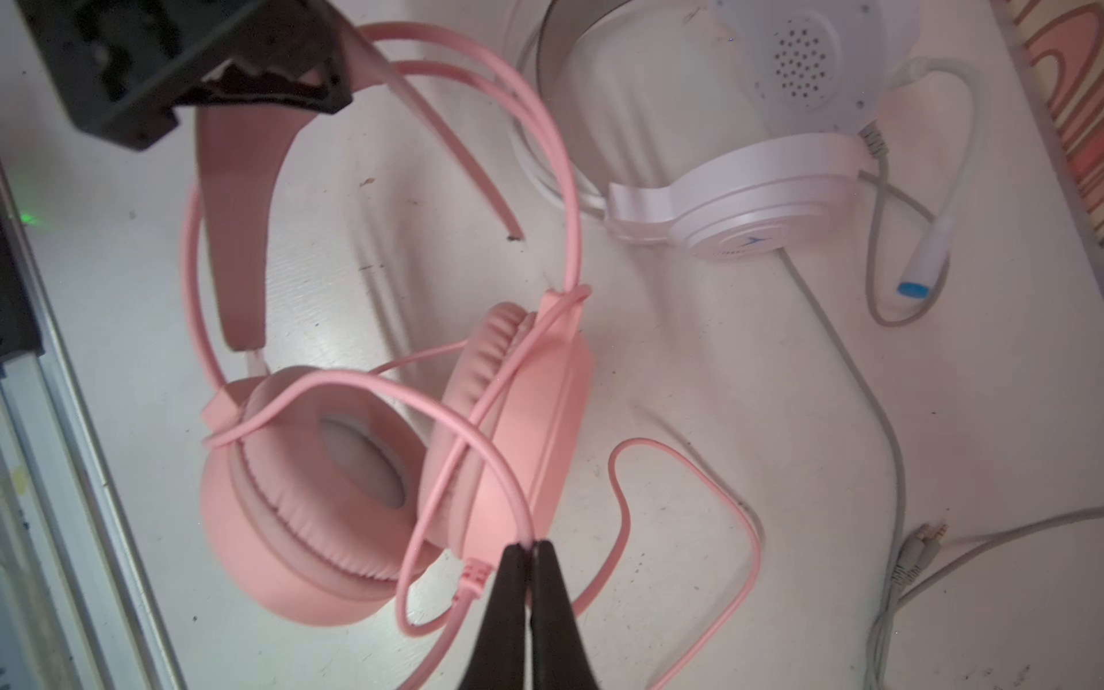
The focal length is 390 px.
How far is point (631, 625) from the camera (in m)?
0.27
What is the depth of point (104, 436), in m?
0.27
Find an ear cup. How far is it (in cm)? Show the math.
Position in the image: (308, 533)
Edges: (270, 422), (385, 601)
Apparent size = √((385 − 270)² + (601 − 422)²) = 213 px
Real size ≈ 7.5 cm
Depth = focal length × real size / apparent size = 390 × 7.5 / 213 = 13.7 cm
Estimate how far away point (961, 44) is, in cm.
28.1
